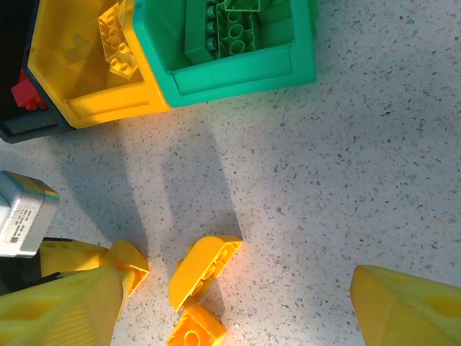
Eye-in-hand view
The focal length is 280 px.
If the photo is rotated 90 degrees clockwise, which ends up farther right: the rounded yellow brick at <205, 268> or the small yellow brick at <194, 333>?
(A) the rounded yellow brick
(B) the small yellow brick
A

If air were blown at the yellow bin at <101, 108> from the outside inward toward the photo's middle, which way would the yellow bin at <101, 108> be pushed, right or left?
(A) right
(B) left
A

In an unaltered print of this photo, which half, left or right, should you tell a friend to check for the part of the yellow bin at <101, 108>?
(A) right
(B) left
B

